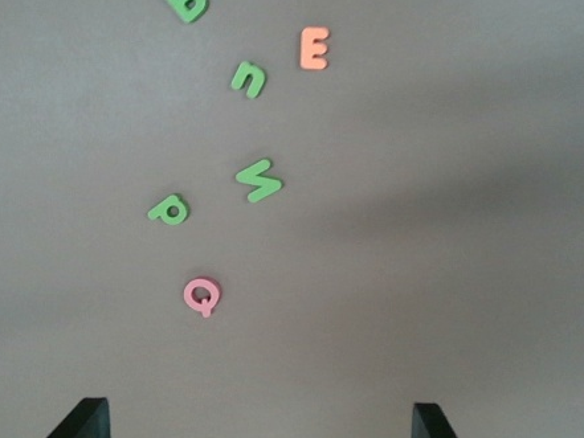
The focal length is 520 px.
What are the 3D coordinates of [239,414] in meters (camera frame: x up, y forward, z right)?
(-0.201, 0.518, -0.054)

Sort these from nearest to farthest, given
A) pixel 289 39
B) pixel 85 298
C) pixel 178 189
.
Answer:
1. pixel 289 39
2. pixel 178 189
3. pixel 85 298

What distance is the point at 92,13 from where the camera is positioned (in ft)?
1.380

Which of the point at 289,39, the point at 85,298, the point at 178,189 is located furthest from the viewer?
the point at 85,298

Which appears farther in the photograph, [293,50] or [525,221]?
[525,221]

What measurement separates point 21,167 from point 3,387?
9.12 inches

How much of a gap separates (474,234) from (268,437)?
0.957 ft

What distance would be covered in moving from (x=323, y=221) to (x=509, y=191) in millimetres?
166

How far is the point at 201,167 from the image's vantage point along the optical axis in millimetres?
452

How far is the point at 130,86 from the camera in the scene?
0.435m

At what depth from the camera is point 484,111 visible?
0.436 metres

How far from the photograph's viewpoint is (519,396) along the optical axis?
0.507 metres

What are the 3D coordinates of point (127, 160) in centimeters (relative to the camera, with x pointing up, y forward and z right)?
(5.1, 45.1, -14.4)

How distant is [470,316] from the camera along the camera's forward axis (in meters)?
0.485

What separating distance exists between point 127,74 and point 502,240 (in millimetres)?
359

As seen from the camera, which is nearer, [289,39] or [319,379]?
[289,39]

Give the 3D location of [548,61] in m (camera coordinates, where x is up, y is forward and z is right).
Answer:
(0.130, 0.424, 0.213)

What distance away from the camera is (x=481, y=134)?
441mm

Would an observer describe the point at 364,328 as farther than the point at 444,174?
Yes

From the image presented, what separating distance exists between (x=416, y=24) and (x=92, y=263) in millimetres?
355

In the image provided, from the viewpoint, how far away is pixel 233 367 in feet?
1.653

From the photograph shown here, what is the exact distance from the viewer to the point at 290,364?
0.502 metres

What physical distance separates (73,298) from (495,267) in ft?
1.308
